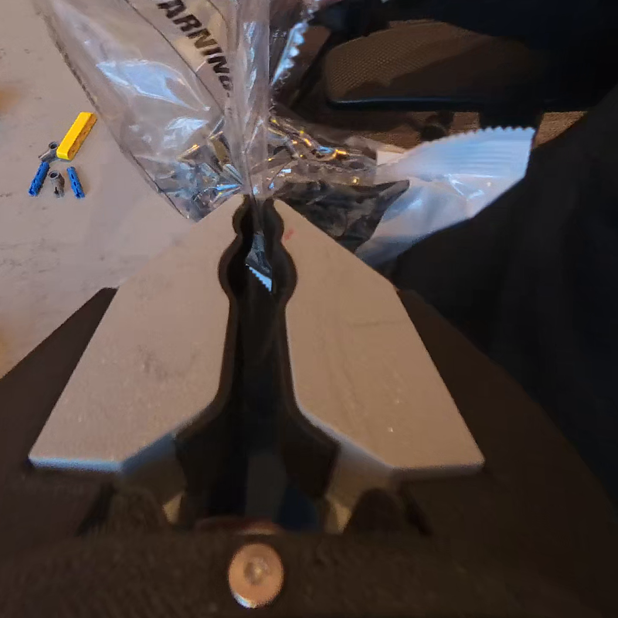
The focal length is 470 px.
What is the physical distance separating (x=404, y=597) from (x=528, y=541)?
0.062 feet

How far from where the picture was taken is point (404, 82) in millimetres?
358

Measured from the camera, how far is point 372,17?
339 mm

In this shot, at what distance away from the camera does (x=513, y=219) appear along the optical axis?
227 mm

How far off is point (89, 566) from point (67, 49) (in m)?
0.126

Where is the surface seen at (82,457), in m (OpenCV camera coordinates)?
(-0.032, 0.020, 0.066)

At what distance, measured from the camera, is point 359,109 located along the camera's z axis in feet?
1.221

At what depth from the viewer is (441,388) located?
0.263 feet

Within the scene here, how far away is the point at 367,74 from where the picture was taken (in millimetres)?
363

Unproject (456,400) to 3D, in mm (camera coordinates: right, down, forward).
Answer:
(22, 13, 79)

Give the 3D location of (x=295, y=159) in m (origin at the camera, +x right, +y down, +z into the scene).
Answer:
(-0.005, -0.046, 0.136)

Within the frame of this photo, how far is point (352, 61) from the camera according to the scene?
1.221 ft

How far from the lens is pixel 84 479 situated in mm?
64

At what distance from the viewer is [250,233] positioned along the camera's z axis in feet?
0.402
